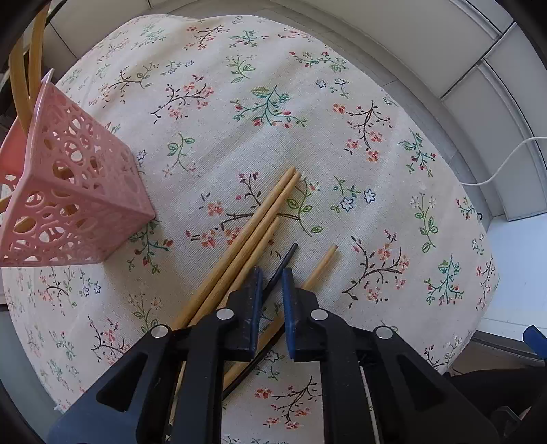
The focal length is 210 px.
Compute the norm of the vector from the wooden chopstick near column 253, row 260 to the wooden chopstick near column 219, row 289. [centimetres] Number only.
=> 2.7
